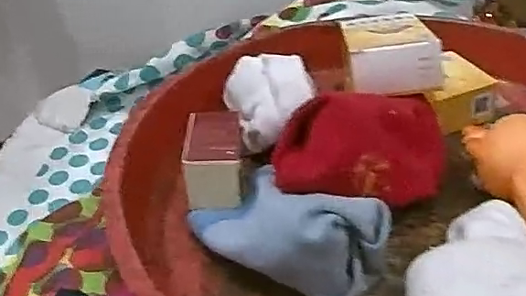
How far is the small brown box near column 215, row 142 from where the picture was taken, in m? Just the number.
0.291
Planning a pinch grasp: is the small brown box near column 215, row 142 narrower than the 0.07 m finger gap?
Yes.
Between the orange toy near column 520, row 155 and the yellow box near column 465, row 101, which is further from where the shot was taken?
yellow box
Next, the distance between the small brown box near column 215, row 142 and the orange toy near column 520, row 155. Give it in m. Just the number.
0.157
